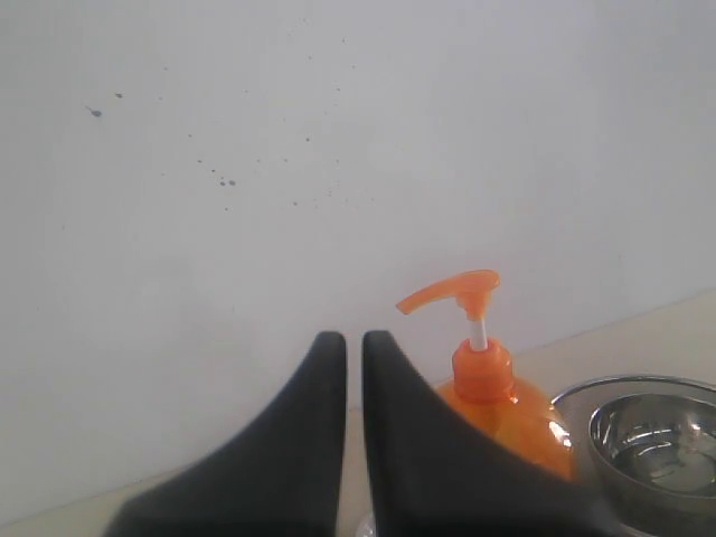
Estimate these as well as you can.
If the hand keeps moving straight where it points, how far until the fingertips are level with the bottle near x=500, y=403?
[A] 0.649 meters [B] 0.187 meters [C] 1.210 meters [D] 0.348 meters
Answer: [B]
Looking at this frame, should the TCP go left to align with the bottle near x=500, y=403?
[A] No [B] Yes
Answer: [A]
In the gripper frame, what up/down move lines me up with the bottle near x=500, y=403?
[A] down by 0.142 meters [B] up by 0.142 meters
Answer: [A]
